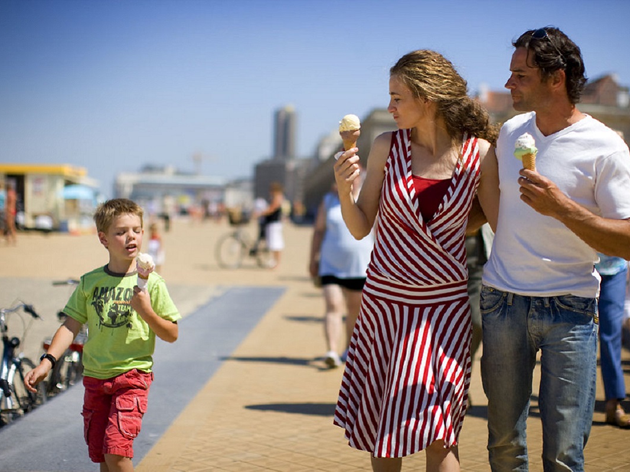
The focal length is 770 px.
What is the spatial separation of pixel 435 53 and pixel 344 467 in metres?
2.35

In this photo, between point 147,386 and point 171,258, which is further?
point 171,258

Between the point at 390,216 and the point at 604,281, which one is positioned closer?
the point at 390,216

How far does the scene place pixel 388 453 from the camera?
2.72m

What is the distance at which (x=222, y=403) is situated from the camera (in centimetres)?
566

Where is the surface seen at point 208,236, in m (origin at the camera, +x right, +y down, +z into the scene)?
(-5.31, 0.01, 38.55)

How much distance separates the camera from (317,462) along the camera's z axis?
14.0 ft

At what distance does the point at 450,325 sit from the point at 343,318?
7.73m

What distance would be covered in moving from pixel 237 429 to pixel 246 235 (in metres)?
15.1

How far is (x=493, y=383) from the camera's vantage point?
9.09 feet

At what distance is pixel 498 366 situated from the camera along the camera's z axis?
2752 millimetres

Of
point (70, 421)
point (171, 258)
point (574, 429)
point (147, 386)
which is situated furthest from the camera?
point (171, 258)

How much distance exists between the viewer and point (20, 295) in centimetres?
899

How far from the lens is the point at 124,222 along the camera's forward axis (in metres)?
3.21

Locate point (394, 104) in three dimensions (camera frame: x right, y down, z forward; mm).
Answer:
(296, -491, 2876)

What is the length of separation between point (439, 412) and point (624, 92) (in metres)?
48.4

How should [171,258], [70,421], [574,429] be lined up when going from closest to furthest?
[574,429] < [70,421] < [171,258]

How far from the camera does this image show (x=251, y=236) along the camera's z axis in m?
38.0

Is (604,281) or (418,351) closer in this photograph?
(418,351)

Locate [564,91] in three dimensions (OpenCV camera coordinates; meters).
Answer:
(0.88, -0.51, 2.72)

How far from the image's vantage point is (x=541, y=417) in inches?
108

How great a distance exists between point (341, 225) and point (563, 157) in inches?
164

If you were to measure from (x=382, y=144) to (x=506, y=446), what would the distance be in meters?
1.21
